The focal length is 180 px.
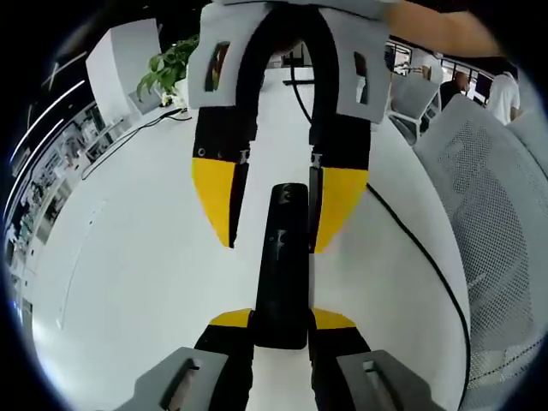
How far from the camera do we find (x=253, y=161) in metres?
0.243

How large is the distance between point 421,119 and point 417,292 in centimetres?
124.1

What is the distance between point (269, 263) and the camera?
0.142 meters

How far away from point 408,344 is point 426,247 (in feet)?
0.328

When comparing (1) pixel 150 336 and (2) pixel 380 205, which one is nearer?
(1) pixel 150 336

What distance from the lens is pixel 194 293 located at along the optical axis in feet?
0.458

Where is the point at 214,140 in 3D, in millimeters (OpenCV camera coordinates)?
(-30, -34, 69)

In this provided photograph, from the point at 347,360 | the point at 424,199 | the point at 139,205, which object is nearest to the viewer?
the point at 347,360

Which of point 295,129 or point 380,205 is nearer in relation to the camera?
point 380,205

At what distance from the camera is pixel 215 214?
87mm

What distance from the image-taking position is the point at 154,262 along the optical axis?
159 mm

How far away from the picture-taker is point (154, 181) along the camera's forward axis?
0.247 m

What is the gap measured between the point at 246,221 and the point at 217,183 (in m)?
0.106

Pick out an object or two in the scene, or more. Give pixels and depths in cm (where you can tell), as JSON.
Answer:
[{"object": "mesh chair", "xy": [497, 214]}, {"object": "white table", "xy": [128, 257]}, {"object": "potted plant", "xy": [167, 73]}, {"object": "black remote control", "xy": [282, 257], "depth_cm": 14.3}, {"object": "black cable", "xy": [413, 239]}]

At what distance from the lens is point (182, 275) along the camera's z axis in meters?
0.150

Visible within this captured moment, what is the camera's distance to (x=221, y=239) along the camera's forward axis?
98mm

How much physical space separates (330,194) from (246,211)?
12.4 cm

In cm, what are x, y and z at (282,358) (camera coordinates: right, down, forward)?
(0.0, 10.4, 10.6)
